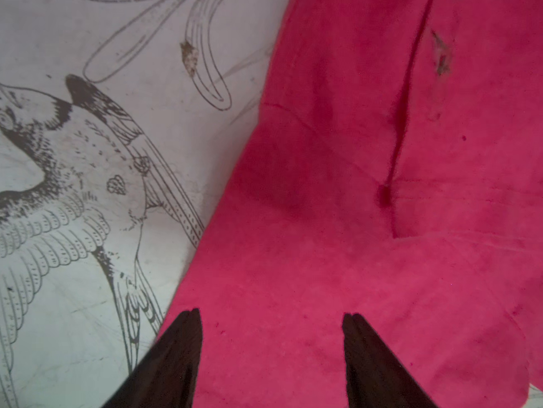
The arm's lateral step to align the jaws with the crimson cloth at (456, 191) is 8cm to the right.
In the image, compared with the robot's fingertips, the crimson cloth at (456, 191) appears higher.
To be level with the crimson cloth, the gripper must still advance 4cm.
